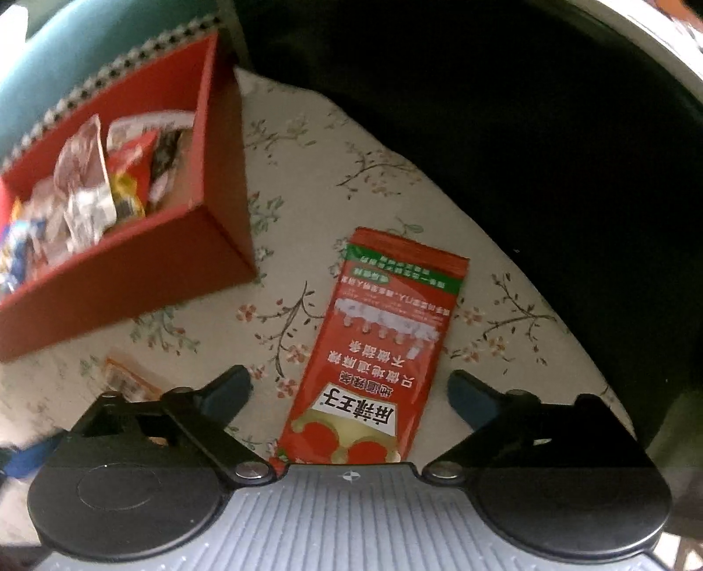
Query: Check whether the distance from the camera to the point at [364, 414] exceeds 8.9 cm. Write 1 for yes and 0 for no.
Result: 1
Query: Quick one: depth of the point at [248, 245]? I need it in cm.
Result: ~16.0 cm
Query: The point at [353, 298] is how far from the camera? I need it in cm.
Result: ~15.4 cm
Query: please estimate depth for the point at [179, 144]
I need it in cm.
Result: ~20.4 cm
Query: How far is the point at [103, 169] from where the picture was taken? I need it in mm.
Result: ~145 mm
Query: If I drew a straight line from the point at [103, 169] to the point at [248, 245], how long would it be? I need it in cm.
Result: ~11.2 cm
